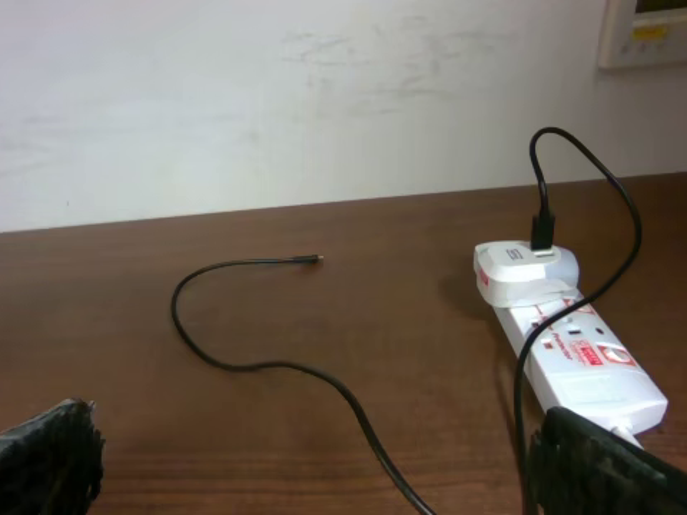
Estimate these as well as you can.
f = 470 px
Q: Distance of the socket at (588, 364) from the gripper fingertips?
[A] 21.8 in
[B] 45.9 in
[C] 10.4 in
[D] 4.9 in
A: [C] 10.4 in
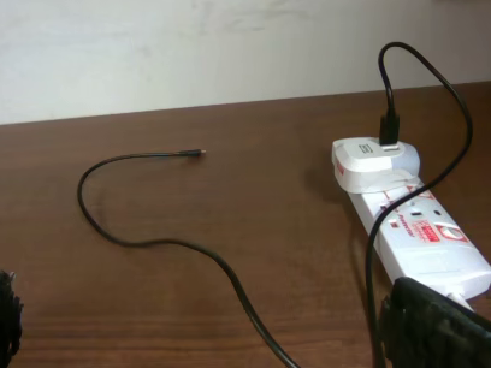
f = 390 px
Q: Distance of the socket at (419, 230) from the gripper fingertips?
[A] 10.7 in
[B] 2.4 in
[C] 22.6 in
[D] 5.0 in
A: [A] 10.7 in
